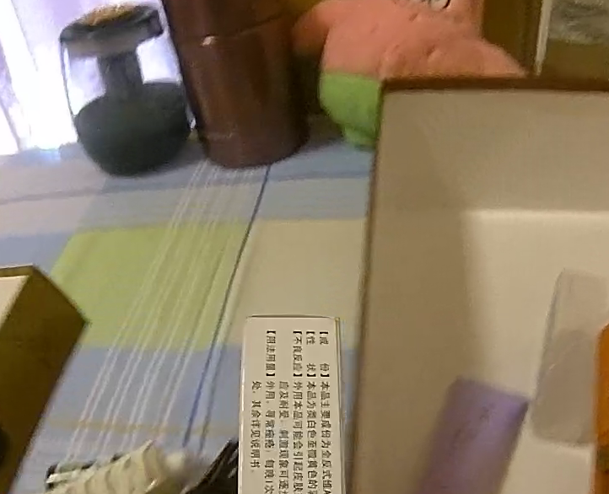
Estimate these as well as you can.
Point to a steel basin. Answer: Steel basin not found
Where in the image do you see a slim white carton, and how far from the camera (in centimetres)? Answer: (290,464), 12.8 cm
